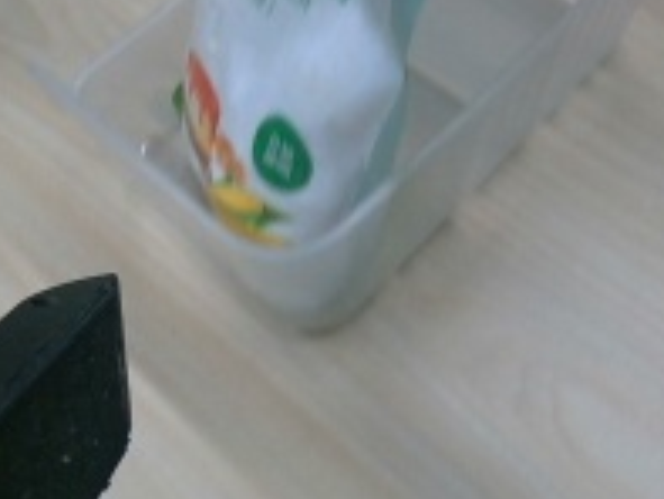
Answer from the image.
Prompt: Of the two, the spot at (449,59) and the spot at (32,436), which is closest to the camera?
Response: spot at (32,436)

Prompt: How far apart are the spot at (32,436) and the spot at (396,365) in real space, point to point? I need it in millimeters.
Response: 216

Prompt: Tell me how far into the scene the spot at (237,220) sits, measured from the camera. I need it in millimeters.
Response: 255

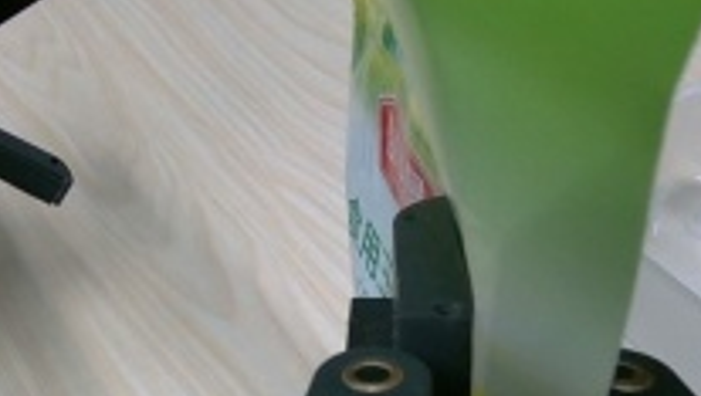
Prompt: Of the two, the spot at (282,130) and the spot at (259,340), which is closest to the camera?
Response: spot at (259,340)

Prompt: How far apart are the spot at (187,116) and the spot at (52,218) in real space, point to point? I need it in millimeters.
Response: 85

Prompt: Tell me how far into the scene the spot at (52,218) sits, measured from the camera. I need it in millimeters.
Response: 377

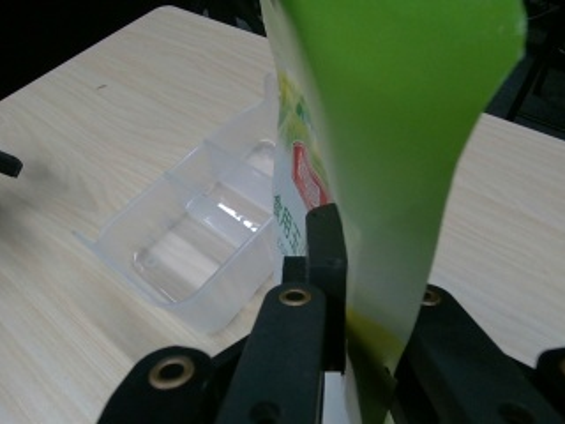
Prompt: Of the two, the spot at (20,241) and the spot at (265,41), which is closest to the camera?
Response: spot at (20,241)

Prompt: How far apart are the spot at (53,99) and the spot at (39,280) in real space, point to point? I need it in millimeters.
Response: 298

Prompt: Tell me how far into the scene the spot at (48,278) sits, measured from the camera. I need it in millimeters.
Response: 388

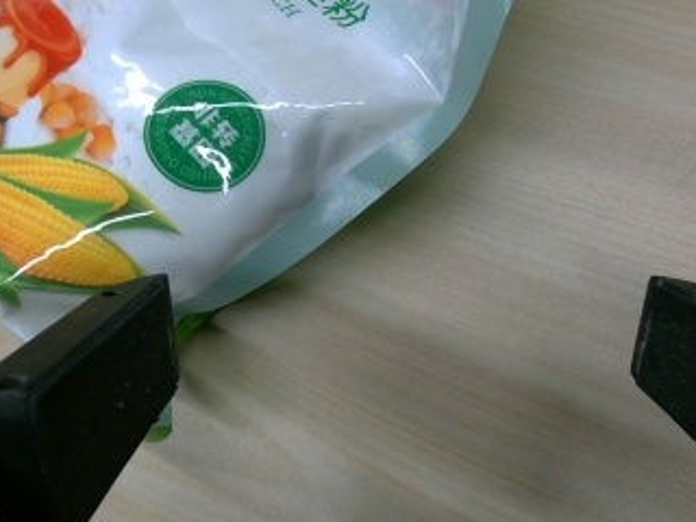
Prompt: Of the two, the spot at (188,379) and the spot at (433,64), which is closest to the camera?
Response: spot at (433,64)

Prompt: How far apart are the spot at (657,51) and the spot at (188,379) in real space, point to point? I need it in millimeters.
Response: 165

Prompt: Tell me how far into the scene the spot at (301,153) sits, measured from the camera. I need it in millimeters.
Response: 108

